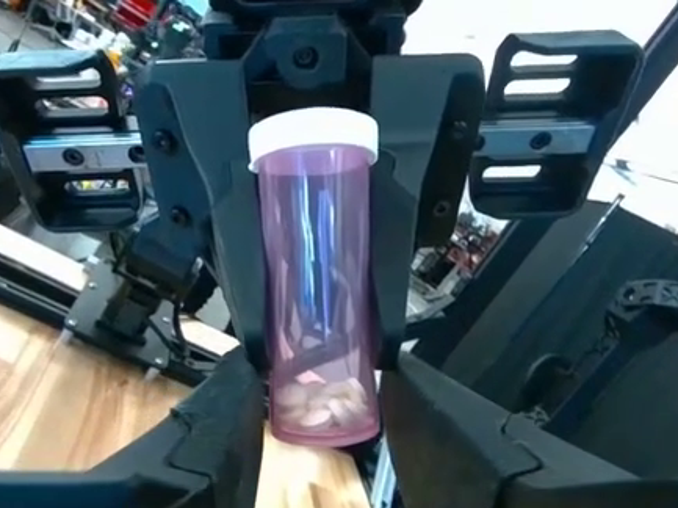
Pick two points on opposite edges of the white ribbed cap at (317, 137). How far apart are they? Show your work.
Physical size ≈ 2.7 cm
Edges: (249, 142), (377, 133)
Size in the image = √((377 − 249)² + (142 − 133)²) = 128 px
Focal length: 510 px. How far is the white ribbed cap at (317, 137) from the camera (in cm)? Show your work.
Depth = focal length × physical size ÷ size in the image = 510 × 2.7 ÷ 128 = 10.8 cm
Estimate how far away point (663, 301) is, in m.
0.636
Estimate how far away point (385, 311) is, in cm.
10.3
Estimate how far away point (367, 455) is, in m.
0.704
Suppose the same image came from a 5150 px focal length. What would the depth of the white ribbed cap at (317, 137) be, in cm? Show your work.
Depth = focal length × physical size ÷ size in the image = 5150 × 2.7 ÷ 128 = 108.6 cm
